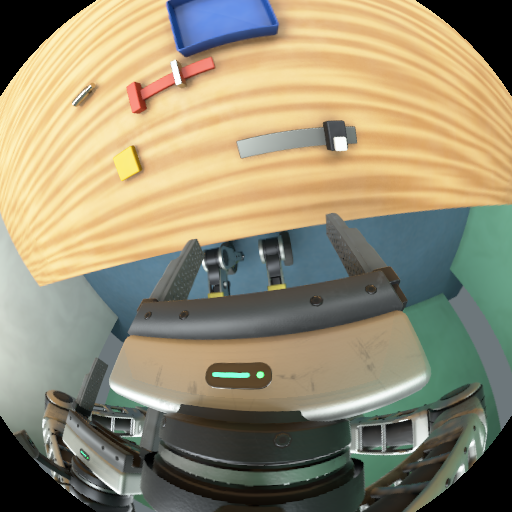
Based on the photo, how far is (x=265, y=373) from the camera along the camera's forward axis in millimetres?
41

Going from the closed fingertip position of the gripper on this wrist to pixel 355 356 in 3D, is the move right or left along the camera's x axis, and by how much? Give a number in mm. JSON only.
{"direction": "right", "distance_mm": 22}

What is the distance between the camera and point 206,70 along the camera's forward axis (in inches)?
5.97

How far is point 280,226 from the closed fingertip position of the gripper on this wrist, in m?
0.160

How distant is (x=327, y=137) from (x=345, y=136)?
2.6 centimetres

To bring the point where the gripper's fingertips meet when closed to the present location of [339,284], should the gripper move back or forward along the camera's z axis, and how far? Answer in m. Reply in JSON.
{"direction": "back", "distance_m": 0.091}

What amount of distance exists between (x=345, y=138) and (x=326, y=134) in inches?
1.08

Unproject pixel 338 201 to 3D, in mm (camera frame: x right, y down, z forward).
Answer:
(137, -90, 271)

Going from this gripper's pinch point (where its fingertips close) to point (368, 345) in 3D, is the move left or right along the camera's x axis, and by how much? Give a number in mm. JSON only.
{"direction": "right", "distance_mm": 27}

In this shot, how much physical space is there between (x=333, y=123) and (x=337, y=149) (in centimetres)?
3.8

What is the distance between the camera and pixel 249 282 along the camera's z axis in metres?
1.402

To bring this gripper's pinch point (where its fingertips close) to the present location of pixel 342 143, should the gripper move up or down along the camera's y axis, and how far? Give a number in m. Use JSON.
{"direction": "up", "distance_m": 0.131}

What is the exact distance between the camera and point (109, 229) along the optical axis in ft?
1.024

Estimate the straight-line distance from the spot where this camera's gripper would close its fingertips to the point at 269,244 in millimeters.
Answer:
522

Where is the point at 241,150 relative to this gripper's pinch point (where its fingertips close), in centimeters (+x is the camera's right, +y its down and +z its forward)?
(-2.5, -13.2, 7.6)

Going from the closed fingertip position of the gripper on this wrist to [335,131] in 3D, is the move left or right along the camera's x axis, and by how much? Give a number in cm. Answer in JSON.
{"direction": "right", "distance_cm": 10.1}

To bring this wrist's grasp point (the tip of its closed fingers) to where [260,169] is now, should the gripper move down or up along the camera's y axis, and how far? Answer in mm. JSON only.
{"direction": "up", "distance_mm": 111}

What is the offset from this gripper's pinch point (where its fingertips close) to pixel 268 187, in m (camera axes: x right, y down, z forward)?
(0.015, -0.088, 0.113)

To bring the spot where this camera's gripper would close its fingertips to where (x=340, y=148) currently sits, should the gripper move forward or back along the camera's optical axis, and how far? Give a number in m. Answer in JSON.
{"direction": "forward", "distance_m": 0.041}

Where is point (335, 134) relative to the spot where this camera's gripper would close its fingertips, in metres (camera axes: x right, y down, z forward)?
(0.102, -0.145, 0.037)
